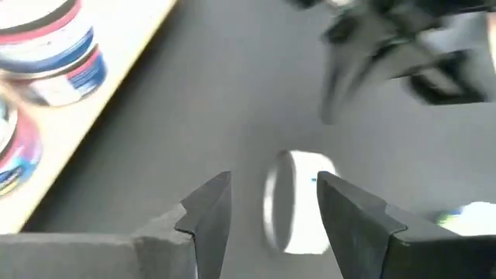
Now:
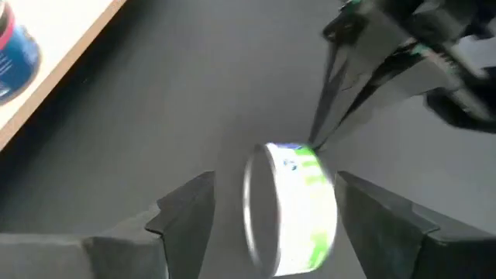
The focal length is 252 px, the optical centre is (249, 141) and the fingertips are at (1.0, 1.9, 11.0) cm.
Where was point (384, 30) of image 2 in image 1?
[372, 28]
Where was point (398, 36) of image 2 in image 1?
[383, 30]
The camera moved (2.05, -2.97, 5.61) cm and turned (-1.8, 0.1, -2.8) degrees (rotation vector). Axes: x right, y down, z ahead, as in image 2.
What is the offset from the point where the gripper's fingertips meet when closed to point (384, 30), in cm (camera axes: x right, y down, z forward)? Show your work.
Same point in image 1: (372, 28)
Lens distortion: small, but the point shifts too little to triangulate reliably
Depth by eye ≈ 12.7 cm
Right of the camera = (x - centre x) * depth / focal length = (384 - 249) * 12.7 / 252 = 6.8 cm
Down from the camera = (y - centre y) * depth / focal length = (30 - 141) * 12.7 / 252 = -5.6 cm
Offset = (right, down, depth) - fingertips = (6.8, -5.6, 12.7) - (1.0, 1.9, 11.0) = (5.8, -7.5, 1.7) cm
Would the fingertips close on that exact spot? no
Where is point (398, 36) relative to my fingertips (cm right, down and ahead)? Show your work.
Same point in image 1: (383, 30)
Lens distortion: small
Without the rotation = (383, 30) rotated by (1.8, -0.1, 2.8) degrees = (390, 27)
Disparity in y = 27 - 36 = -9 px, too small to triangulate
Depth by eye ≈ 12.6 cm
Right of the camera ≈ 7.5 cm
Down from the camera ≈ -5.4 cm
Offset = (right, down, depth) - fingertips = (7.5, -5.4, 12.6) - (1.0, 1.9, 11.0) = (6.5, -7.3, 1.6) cm
Would the fingertips close on that exact spot? no
